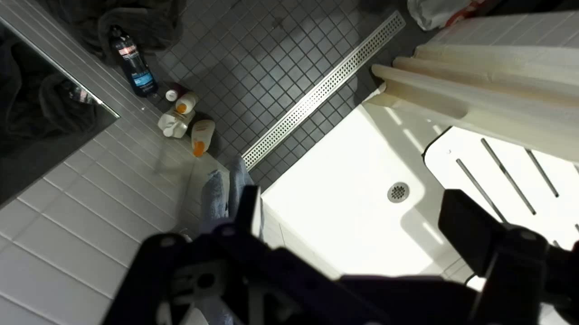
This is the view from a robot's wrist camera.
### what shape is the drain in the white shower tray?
The drain is round.

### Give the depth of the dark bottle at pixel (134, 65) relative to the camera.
103.9 centimetres, roughly.

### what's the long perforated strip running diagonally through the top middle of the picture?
It's a metal linear floor drain cover.

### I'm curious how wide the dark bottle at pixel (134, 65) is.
Probably around 7.5 centimetres.

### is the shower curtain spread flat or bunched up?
It's bunched up in folds.

